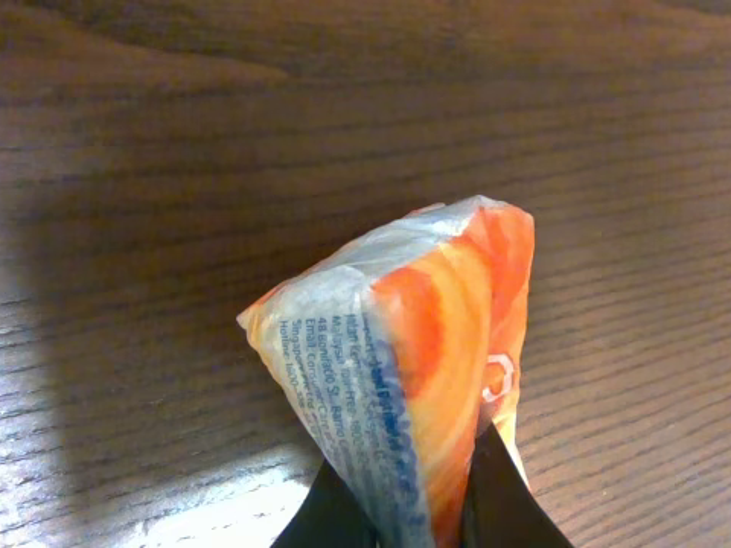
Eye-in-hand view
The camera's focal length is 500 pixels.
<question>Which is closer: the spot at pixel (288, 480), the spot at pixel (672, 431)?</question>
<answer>spot at pixel (288, 480)</answer>
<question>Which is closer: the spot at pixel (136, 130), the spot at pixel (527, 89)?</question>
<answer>spot at pixel (136, 130)</answer>
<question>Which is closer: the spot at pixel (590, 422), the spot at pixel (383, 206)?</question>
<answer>spot at pixel (383, 206)</answer>
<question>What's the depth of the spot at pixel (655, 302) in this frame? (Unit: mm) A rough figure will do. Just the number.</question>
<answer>128</answer>
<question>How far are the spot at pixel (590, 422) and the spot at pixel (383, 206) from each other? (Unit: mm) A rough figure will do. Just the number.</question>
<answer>81</answer>
